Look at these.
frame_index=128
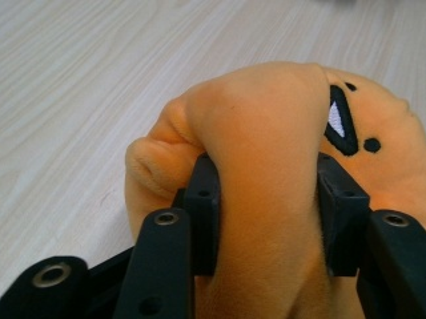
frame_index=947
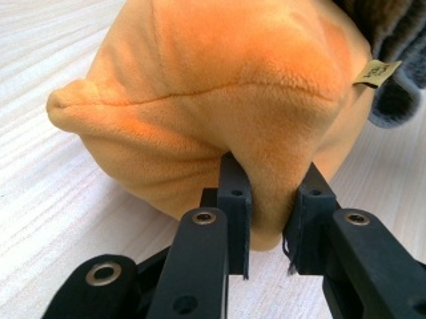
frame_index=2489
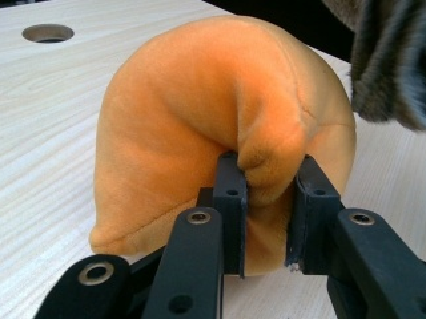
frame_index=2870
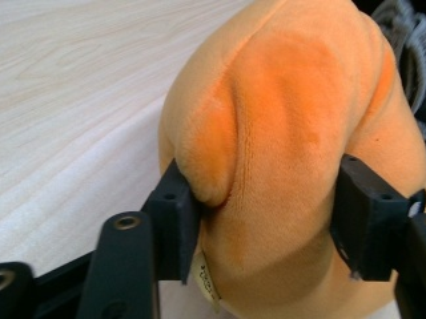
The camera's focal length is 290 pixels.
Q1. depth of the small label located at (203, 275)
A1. 98 millimeters

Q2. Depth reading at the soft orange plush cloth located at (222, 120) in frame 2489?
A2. 90 millimeters

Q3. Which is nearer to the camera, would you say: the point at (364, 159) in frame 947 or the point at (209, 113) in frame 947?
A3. The point at (209, 113) in frame 947

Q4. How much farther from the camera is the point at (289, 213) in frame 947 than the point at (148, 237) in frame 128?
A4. 23 millimeters

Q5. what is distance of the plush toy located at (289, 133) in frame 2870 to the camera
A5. 79 millimeters

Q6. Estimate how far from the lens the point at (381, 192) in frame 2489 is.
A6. 222 millimeters

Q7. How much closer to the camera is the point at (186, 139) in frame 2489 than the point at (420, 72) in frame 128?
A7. 136 millimeters

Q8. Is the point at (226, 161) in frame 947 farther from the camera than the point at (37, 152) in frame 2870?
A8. No

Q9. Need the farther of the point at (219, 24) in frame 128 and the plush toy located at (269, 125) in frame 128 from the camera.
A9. The point at (219, 24) in frame 128

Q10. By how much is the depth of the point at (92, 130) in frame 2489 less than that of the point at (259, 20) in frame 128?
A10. 38 millimeters

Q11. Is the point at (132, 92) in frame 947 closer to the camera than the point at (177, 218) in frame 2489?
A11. No

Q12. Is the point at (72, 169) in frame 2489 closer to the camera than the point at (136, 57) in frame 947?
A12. No

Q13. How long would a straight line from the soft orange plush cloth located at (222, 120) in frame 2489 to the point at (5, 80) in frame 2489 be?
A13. 262 millimeters

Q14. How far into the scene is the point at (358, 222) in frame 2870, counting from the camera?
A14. 73 millimeters

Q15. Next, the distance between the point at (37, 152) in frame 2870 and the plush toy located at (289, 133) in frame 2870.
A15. 150 millimeters

